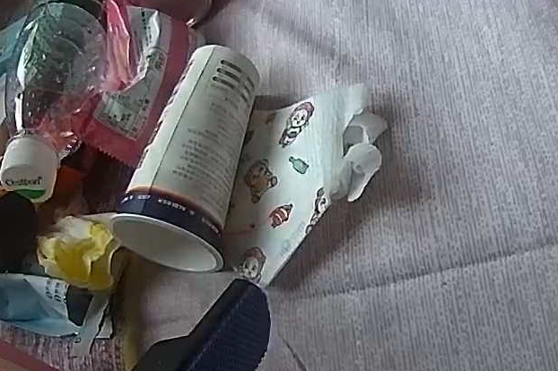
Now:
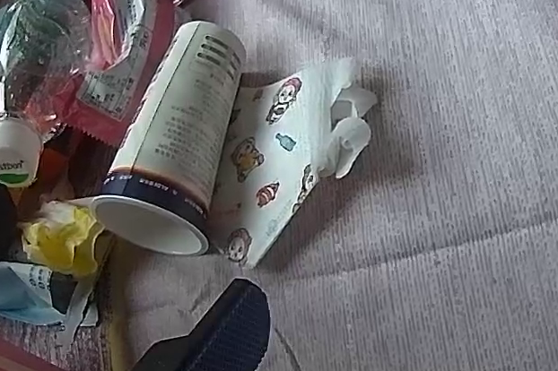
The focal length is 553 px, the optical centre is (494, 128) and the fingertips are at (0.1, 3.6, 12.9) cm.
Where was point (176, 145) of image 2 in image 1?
[193, 167]
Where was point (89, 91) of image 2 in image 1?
[106, 111]
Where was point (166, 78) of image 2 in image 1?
[182, 101]
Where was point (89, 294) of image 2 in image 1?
[104, 307]
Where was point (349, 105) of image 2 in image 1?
[360, 131]
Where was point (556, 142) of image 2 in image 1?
[557, 168]
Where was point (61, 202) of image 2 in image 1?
[76, 217]
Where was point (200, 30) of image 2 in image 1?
[215, 55]
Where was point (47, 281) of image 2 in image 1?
[64, 294]
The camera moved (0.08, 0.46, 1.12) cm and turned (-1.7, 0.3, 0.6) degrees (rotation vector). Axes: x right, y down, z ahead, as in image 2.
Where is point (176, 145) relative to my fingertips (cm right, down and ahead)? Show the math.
In image 1: (193, 167)
Lens distortion: too large to triangulate
Depth by eye ≈ 21.3 cm
Right of the camera ≈ -13.9 cm
Down from the camera ≈ 0.7 cm
Offset = (right, down, depth) - fingertips = (-13.9, 0.7, 21.3) - (0.1, 3.6, 12.9) = (-14.0, -2.9, 8.4) cm
Between the fingers? no
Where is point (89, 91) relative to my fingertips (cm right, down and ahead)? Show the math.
In image 1: (106, 111)
Lens distortion: too large to triangulate
Depth by eye ≈ 22.7 cm
Right of the camera ≈ -20.8 cm
Down from the camera ≈ -1.9 cm
Offset = (right, down, depth) - fingertips = (-20.8, -1.9, 22.7) - (0.1, 3.6, 12.9) = (-20.9, -5.5, 9.8) cm
Between the fingers? no
